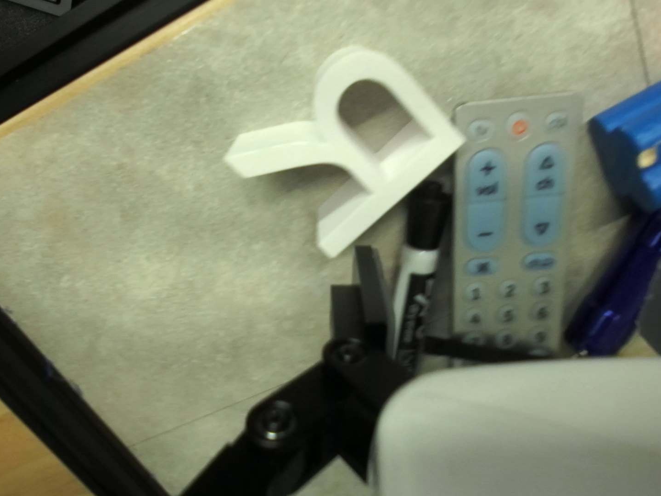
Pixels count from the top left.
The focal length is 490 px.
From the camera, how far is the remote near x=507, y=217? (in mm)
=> about 202 millimetres
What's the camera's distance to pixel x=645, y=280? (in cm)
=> about 21.7 centimetres
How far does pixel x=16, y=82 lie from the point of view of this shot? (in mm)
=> about 197 millimetres
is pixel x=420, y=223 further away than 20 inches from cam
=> nope
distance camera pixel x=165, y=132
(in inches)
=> about 8.0 inches
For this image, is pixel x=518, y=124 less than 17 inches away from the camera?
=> yep
